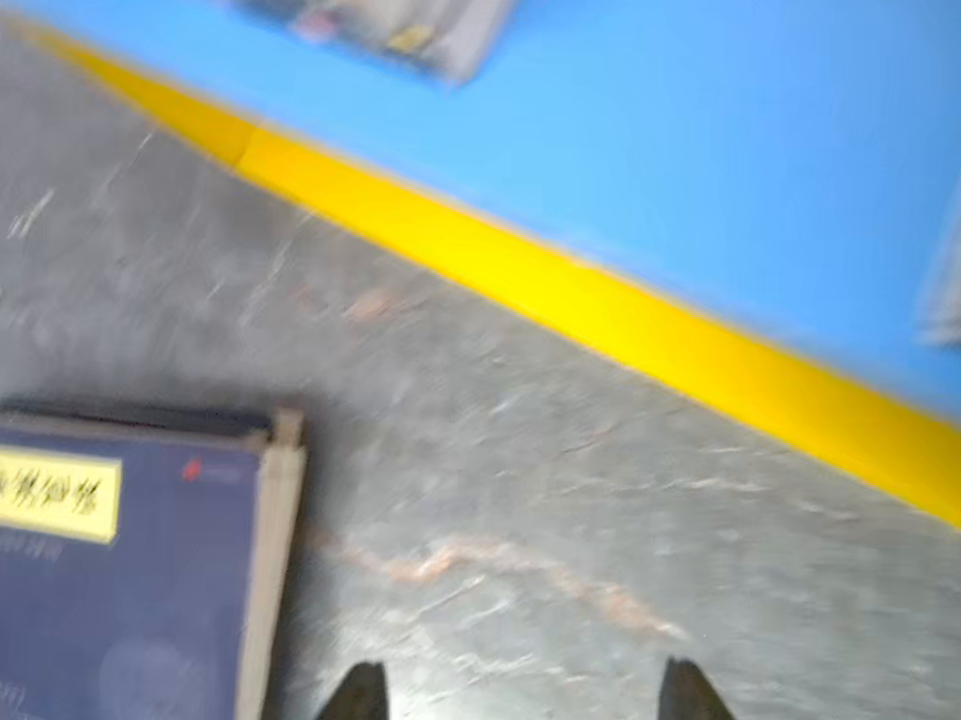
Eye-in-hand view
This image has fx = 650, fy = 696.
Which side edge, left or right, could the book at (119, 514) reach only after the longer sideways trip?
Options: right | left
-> right
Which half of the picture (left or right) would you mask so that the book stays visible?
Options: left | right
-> right
